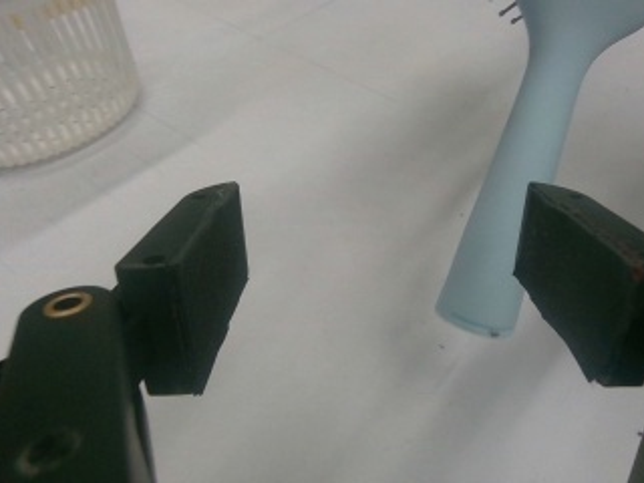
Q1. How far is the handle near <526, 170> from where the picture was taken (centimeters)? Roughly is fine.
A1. ~15 cm

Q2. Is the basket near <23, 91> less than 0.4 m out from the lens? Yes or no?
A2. yes

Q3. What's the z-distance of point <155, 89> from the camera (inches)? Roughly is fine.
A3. ~13 in

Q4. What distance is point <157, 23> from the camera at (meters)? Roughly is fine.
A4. ~0.38 m

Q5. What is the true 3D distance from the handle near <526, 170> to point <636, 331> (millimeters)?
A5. ~93 mm

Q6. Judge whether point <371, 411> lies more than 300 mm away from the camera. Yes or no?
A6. no

